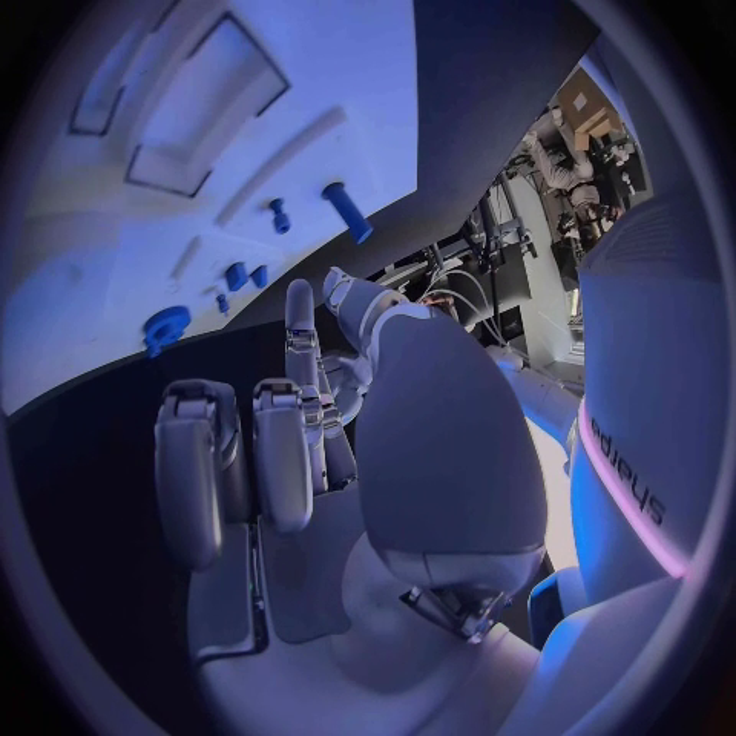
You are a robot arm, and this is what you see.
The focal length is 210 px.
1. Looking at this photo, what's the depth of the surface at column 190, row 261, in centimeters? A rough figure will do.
13
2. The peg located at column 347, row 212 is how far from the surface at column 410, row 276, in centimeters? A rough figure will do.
140
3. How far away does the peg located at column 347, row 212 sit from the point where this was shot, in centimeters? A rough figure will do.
15
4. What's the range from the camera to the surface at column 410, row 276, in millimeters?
1427
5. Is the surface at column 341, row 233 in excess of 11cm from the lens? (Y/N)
Y
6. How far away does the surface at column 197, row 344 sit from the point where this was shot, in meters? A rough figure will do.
0.35
